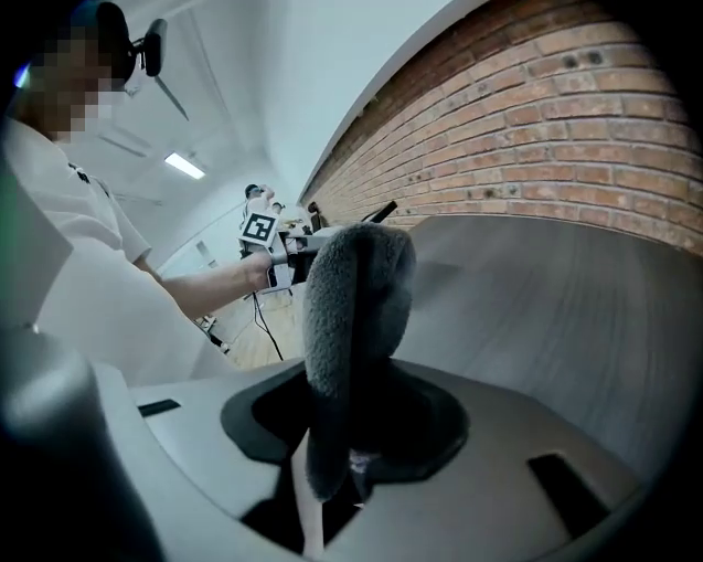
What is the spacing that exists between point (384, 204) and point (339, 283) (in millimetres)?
1226

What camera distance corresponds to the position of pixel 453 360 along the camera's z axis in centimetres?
24.1

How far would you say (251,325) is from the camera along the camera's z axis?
263.7 centimetres

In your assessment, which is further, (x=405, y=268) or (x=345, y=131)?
(x=345, y=131)

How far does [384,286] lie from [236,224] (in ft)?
14.874

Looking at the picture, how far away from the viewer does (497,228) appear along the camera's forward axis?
45.5cm

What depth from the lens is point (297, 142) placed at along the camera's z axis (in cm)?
143.2

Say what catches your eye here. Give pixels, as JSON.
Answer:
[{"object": "grey fluffy cloth", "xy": [354, 314]}]

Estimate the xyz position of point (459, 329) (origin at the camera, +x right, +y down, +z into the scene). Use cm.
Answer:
(20.3, 9.2, 27.8)

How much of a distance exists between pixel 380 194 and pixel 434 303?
3.290ft

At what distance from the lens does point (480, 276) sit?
346mm

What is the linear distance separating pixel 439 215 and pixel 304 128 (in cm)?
136.6

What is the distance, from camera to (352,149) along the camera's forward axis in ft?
3.373

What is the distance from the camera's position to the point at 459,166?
526 mm

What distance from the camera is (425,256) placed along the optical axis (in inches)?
21.08

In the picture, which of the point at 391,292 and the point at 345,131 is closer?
the point at 391,292

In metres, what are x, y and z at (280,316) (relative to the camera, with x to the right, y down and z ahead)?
(-1.073, 0.540, 2.407)
